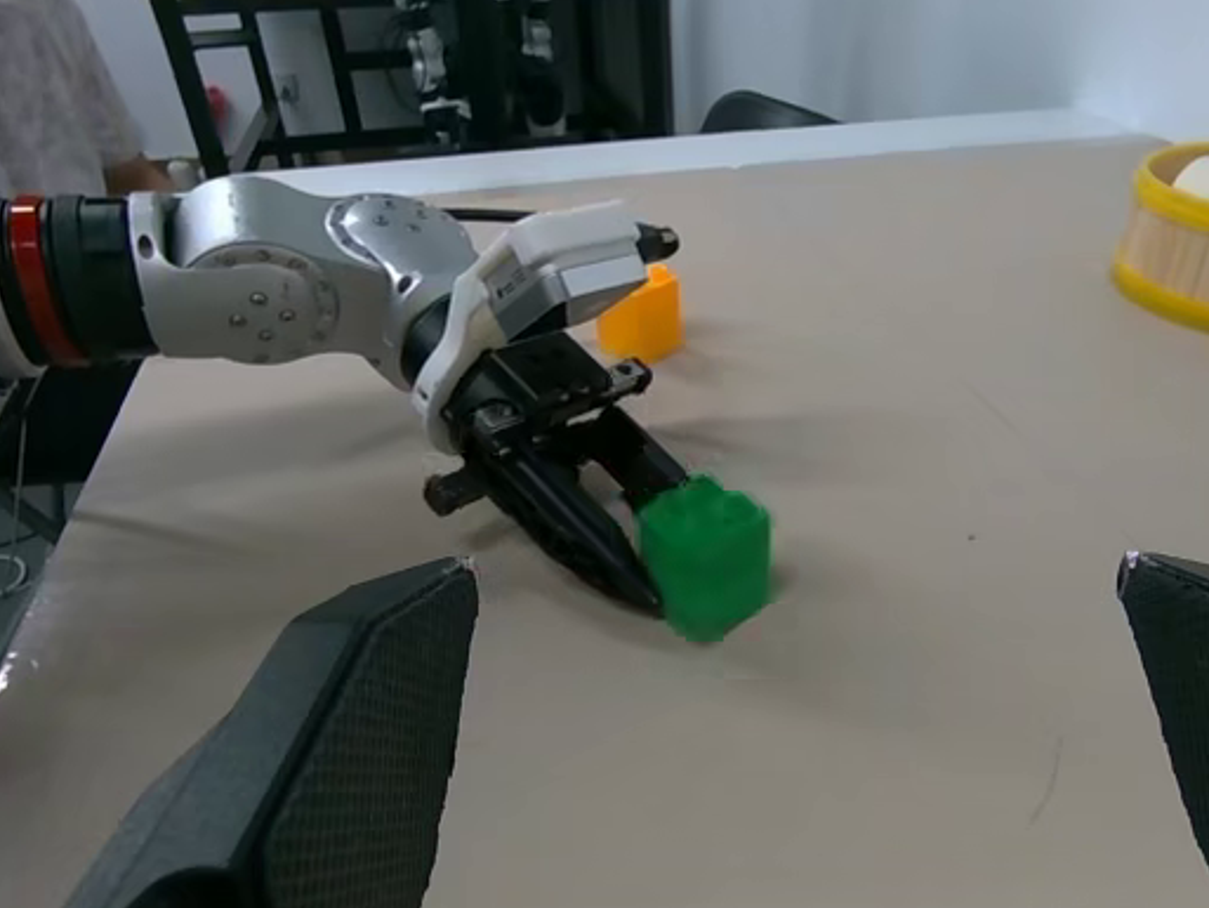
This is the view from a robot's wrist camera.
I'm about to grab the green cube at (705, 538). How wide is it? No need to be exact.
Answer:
4 cm wide.
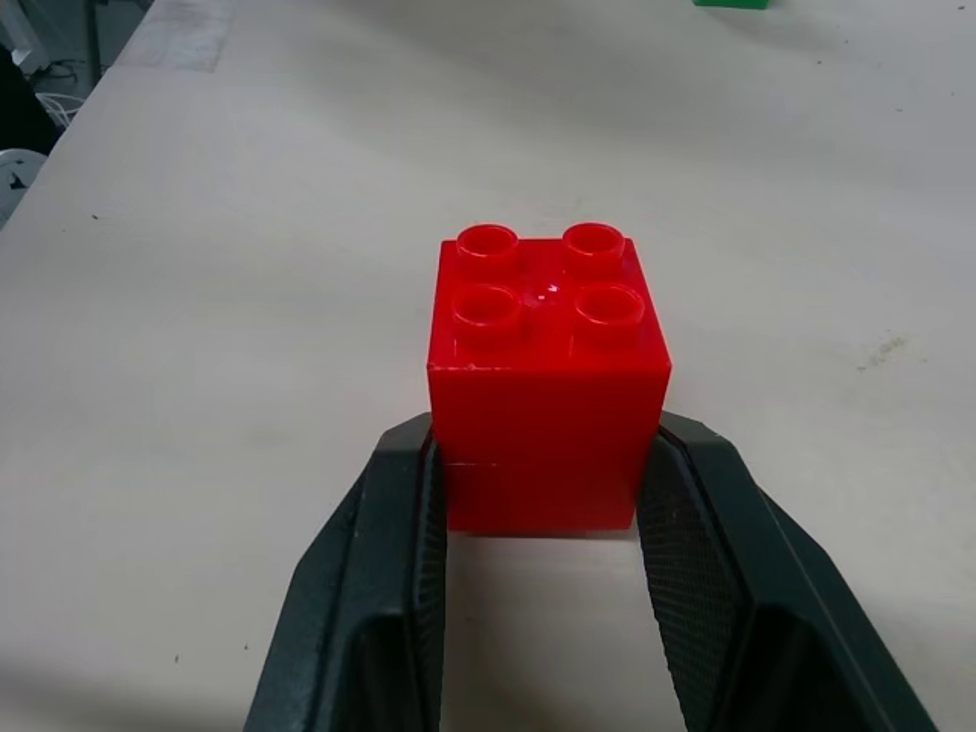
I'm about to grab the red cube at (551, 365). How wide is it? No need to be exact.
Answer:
3 cm wide.
